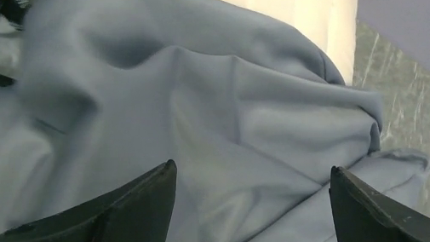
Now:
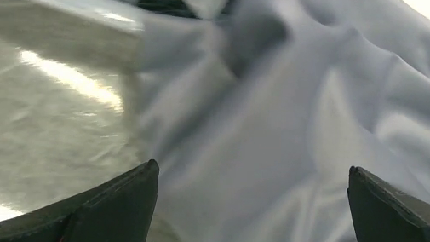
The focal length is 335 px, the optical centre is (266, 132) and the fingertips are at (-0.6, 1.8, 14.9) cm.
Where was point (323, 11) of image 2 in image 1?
[140, 43]
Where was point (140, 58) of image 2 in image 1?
out of view
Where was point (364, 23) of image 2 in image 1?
[191, 36]
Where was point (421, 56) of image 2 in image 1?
[261, 51]
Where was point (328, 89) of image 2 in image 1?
[174, 117]
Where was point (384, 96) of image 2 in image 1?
[236, 100]
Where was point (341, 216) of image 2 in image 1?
[220, 230]
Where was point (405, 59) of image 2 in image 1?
[245, 58]
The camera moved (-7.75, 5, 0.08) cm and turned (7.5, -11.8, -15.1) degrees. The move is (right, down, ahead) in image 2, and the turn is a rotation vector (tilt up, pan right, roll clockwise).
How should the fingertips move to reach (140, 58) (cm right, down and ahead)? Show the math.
In image 1: out of view, so can't triangulate
Estimated depth ≈ 31.8 cm
Right of the camera ≈ -12.1 cm
Down from the camera ≈ -7.1 cm
From the fingertips = (right, down, depth) − fingertips = (-12.1, -7.1, 31.8) − (-0.6, 1.8, 14.9) = (-11.5, -8.9, 16.9) cm
Between the fingers? no
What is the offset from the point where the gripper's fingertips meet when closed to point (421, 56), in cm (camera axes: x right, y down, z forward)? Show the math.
In image 1: (261, 51)
Lens distortion: small
Without the rotation = (261, 51) rotated by (-7.5, 11.8, 15.1) degrees = (345, 105)
Shift in x = 345 − 421 = -76 px
Pixels from centre = 345 − 266 = 79 px
Depth = (focal length × move right − pixels from centre × move ahead) ÷ shift = (335 × (-7.75) − 79 × 0.08) ÷ (-76) = (-2596.25 − 6.32) ÷ (-76) = -2602.57 ÷ (-76) = 34.2 cm
Right of the camera ≈ 16.1 cm
Down from the camera ≈ -7.9 cm
From the fingertips = (right, down, depth) − fingertips = (16.1, -7.9, 34.2) − (-0.6, 1.8, 14.9) = (16.7, -9.7, 19.3) cm
Between the fingers? no
